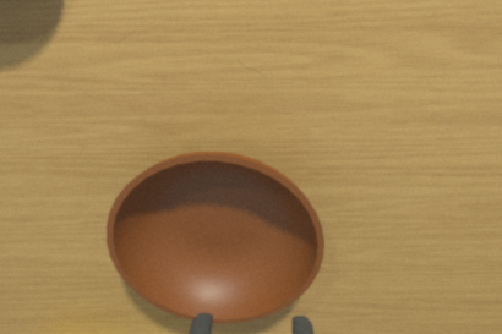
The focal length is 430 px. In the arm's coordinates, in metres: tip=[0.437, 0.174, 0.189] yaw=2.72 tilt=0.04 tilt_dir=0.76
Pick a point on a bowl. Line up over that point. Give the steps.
Bowl: at (216, 237)
Where the gripper would land: (263, 125)
Error right in the picture ≈ -0.022 m
Error up in the picture ≈ -0.064 m
Picture right, in the arm's axes = (cos(yaw), sin(yaw)) = (cos(2.72), sin(2.72)) = (-0.912, 0.409)
Picture up, in the arm's axes = (-sin(yaw), cos(yaw)) = (-0.409, -0.912)
Move = error right × picture right + error up × picture up = -0.022 × (-0.912, 0.409) + (-0.064) × (-0.409, -0.912) = (0.046, 0.049) m
Target = tip + move = (0.437, 0.174) + (0.046, 0.049) = (0.483, 0.223) m
Length of the move = √(0.046² + 0.049²) = 0.067 m
Lined up to begin with (within 0.02 m)? 0.067 ≥ 0.02, so no
